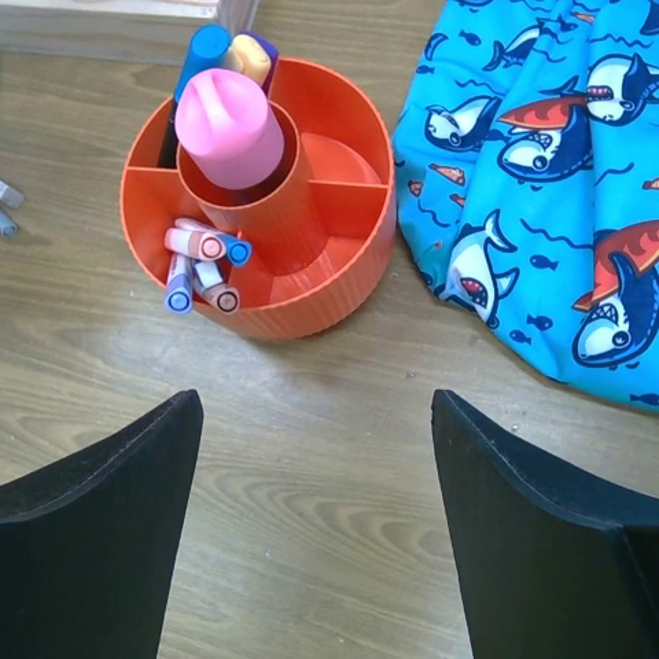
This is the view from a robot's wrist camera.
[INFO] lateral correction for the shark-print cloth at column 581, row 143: right
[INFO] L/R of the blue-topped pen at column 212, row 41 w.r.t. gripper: left
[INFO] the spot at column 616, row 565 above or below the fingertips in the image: below
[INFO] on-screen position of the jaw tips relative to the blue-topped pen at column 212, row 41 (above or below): below
